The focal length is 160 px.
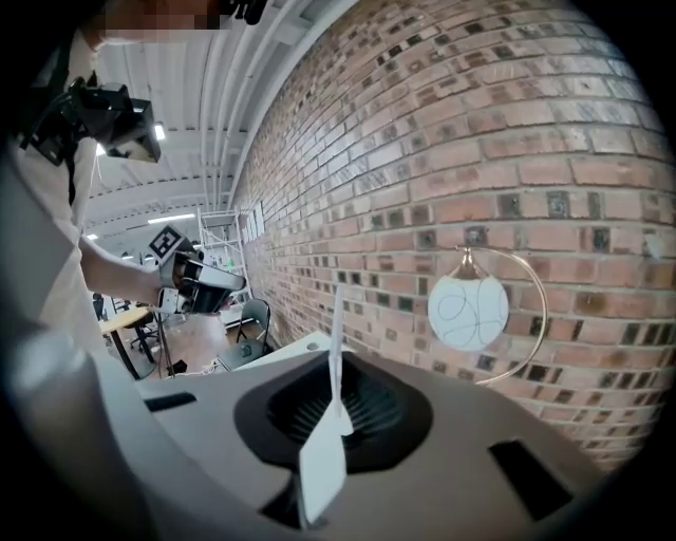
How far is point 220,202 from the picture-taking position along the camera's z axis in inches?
122.70

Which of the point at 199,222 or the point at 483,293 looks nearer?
the point at 483,293

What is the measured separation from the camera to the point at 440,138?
26.6cm

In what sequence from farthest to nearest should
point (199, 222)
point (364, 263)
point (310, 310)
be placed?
1. point (199, 222)
2. point (310, 310)
3. point (364, 263)

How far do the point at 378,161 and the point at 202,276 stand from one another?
509 millimetres

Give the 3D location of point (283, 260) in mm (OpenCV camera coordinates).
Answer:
(-376, -55, 1076)

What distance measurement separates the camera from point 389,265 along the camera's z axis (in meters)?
0.457

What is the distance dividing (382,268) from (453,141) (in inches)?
15.05

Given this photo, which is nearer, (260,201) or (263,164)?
(263,164)

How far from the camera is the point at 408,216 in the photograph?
1.250 ft

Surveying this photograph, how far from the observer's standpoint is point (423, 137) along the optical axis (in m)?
0.295

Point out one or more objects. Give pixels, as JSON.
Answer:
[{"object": "card stand", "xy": [334, 327]}]

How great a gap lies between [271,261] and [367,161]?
1.105 metres

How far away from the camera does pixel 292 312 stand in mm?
1150

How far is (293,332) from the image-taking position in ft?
4.079

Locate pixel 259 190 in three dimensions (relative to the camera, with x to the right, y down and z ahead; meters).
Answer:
(-0.702, -0.697, 1.262)

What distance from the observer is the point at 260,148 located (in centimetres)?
112.2

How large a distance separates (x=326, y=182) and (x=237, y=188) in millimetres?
2419
